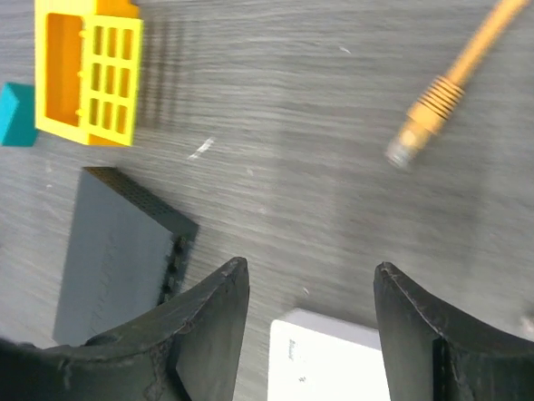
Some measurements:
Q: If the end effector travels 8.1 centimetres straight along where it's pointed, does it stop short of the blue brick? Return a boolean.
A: true
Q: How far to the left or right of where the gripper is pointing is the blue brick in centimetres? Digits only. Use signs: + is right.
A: -25.2
